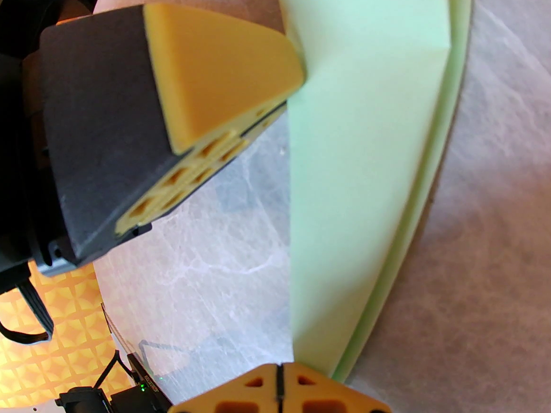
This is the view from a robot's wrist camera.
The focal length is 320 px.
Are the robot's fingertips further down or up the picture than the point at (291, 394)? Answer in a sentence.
In the picture, the robot's fingertips appear further up.

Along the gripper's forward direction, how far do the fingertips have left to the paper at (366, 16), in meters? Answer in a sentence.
Along where the gripper points, the separation between its tips and the paper at (366, 16) is 0.016 m.

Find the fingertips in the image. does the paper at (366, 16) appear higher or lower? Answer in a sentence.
In the image, the paper at (366, 16) appears higher than the fingertips.

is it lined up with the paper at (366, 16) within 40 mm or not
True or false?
False.

